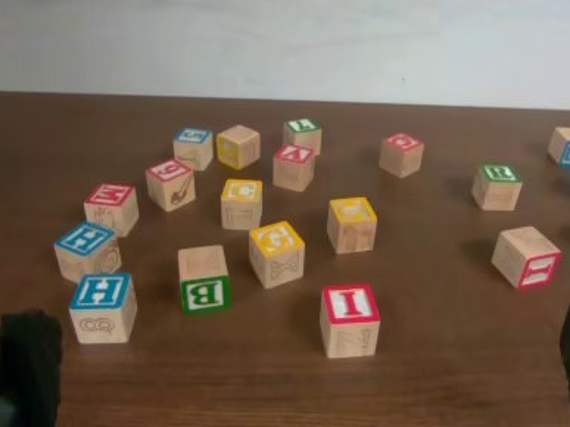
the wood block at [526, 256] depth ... 13 inches
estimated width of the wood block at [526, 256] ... 2 inches
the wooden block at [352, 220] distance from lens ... 14 inches
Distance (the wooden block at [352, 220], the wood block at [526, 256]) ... 5 inches
